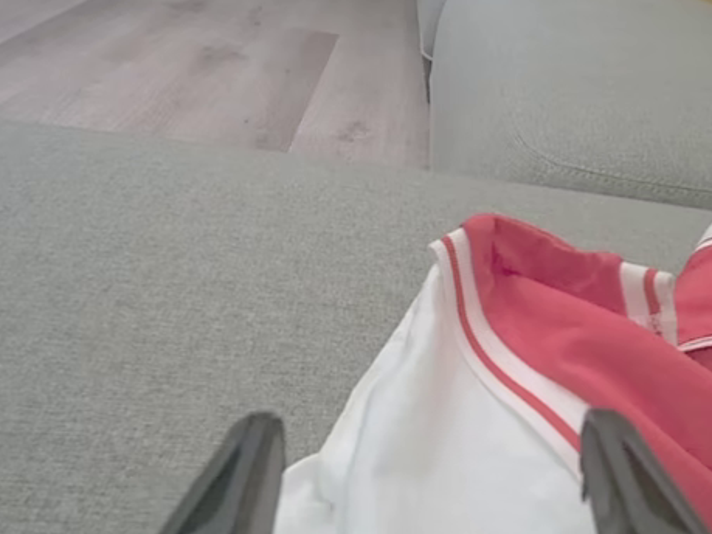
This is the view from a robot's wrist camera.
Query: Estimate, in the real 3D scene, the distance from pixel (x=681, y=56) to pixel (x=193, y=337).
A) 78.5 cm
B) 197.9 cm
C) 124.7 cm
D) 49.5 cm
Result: A)
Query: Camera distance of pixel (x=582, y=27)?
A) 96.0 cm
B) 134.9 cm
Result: A)
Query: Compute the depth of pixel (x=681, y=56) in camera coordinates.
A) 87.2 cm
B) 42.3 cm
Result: A)
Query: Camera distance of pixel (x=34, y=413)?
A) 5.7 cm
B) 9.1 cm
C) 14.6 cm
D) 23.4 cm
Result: D)
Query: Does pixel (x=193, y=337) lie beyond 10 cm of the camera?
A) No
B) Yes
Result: B)
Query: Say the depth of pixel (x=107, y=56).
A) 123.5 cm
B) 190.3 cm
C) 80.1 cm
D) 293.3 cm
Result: B)
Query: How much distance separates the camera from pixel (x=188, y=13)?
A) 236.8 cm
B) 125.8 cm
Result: A)
